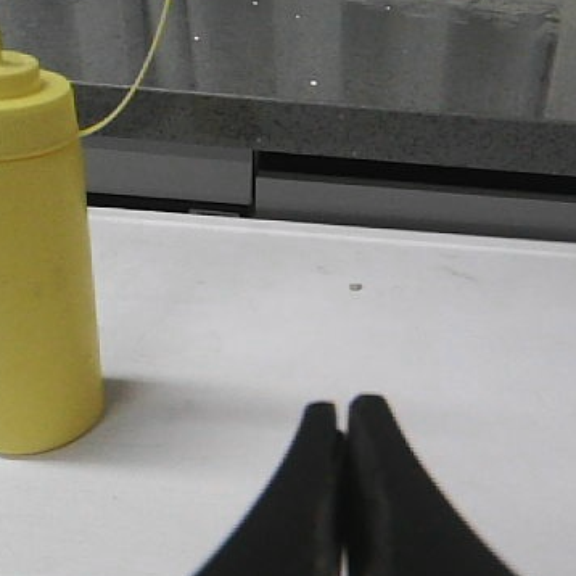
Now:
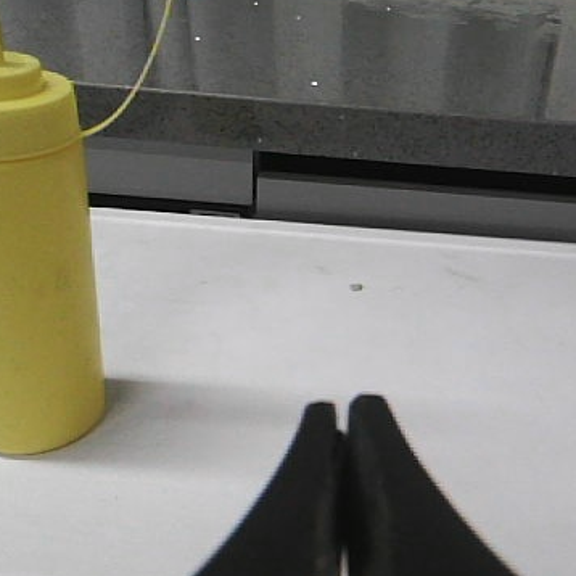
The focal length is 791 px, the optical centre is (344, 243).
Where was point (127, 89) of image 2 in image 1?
[126, 88]
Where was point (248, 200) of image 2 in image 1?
[247, 199]
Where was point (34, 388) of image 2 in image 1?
[32, 388]
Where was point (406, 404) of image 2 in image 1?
[406, 404]
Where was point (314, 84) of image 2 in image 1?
[313, 83]
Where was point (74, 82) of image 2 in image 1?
[73, 82]
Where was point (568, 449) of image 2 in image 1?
[568, 449]
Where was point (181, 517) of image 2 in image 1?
[179, 517]
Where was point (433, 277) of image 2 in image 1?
[433, 277]
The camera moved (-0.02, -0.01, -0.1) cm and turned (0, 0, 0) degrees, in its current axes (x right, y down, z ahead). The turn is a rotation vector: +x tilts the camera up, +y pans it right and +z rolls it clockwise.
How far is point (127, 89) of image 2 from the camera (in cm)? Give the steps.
Same point in image 1: (126, 88)
Lens distortion: small
Without the rotation = (126, 88) rotated by (0, 0, 0) degrees = (126, 88)
Parallax in x = 126 − 127 = -1 px, too small to triangulate
Estimated depth ≈ 56.2 cm
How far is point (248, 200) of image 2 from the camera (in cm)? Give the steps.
Same point in image 1: (247, 199)
Lens distortion: small
Without the rotation = (247, 199) rotated by (0, 0, 0) degrees = (247, 199)
Parallax in x = 247 − 248 = -1 px, too small to triangulate
Estimated depth ≈ 61.6 cm
